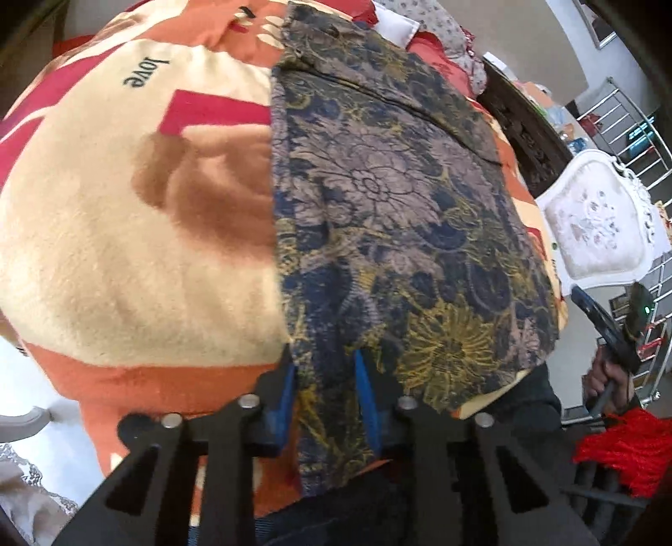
- Give me the range from the camera to the garment at x=391, y=202. (in millimetres) Format: JSON
- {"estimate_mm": 180}
- Determine whether pixel x=182, y=169 or pixel x=375, y=114 is closer to the camera. Format: JSON
- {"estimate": "pixel x=182, y=169"}
- Tell me by how much pixel x=339, y=88 is farther from the camera than pixel x=116, y=177. (in millimetres) Format: JSON
- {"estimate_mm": 140}
- How far away from the viewer does pixel x=384, y=392 sit? (in millimetres) Format: JSON
- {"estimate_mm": 88}
- Tell which is farther away: pixel x=386, y=244 or the blanket at x=139, y=235. Format: JSON
- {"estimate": "pixel x=386, y=244"}
- distance from camera to pixel x=368, y=377? (in millimetres) Format: JSON
- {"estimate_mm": 96}
- Give an estimate of the distance between pixel x=375, y=114 and pixel x=182, y=169. (in millimetres) Format: JSON
- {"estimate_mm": 216}
- I want to know how far the garment at x=391, y=202 is from pixel x=368, y=377. (in millimetres) Format: JSON
- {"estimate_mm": 133}
